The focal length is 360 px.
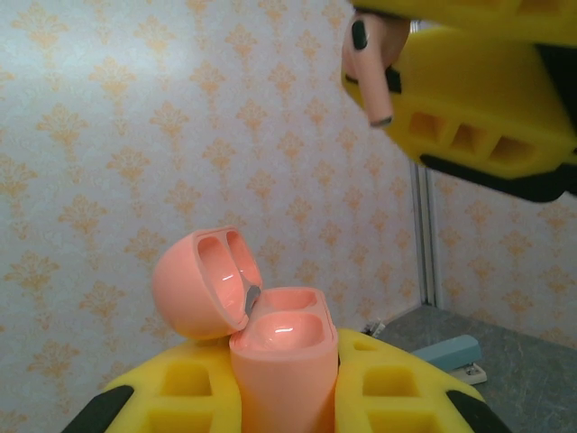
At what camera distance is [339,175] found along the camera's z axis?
2.399 feet

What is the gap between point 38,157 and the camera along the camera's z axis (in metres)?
0.457

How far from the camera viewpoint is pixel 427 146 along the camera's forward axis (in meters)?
0.105

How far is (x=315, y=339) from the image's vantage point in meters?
0.072

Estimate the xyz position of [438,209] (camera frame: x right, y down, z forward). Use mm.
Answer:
(366, -18, 837)

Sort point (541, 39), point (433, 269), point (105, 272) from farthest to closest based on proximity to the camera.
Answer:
point (433, 269)
point (105, 272)
point (541, 39)

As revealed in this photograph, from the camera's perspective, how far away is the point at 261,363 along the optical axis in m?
0.059

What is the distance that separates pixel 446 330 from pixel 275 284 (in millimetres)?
367

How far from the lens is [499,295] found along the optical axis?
0.753m

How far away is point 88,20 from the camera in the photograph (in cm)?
47.8

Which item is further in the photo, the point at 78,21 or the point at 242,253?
the point at 78,21

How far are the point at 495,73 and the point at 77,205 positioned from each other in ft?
1.700

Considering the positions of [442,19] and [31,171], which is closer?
[442,19]

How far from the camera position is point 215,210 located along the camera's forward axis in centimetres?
59.1

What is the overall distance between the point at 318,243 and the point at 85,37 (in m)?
0.508

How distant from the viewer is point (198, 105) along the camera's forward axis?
0.566m

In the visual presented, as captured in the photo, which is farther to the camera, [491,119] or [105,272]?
[105,272]

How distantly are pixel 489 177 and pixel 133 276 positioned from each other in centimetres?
52.1

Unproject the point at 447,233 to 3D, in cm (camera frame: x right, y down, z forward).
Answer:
(38.4, 3.7, 82.9)

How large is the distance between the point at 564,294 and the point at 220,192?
0.656 metres

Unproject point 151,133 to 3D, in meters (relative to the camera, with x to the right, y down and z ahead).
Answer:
(-0.200, -0.126, 0.530)

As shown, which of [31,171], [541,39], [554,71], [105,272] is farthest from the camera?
[105,272]

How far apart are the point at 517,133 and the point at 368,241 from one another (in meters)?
0.713
